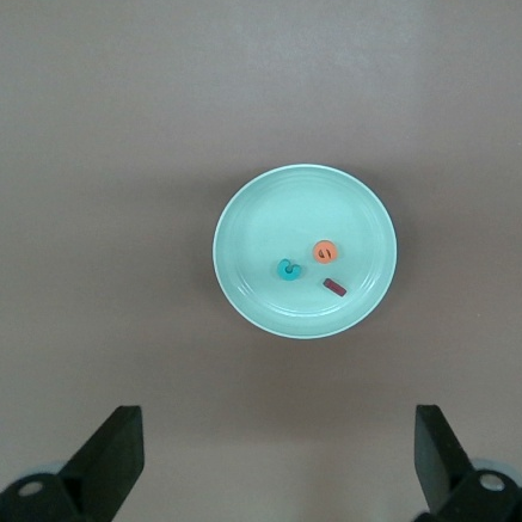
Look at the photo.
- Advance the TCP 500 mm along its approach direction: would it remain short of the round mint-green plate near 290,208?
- No
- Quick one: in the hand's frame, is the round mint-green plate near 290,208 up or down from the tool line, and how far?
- Up: 67 mm
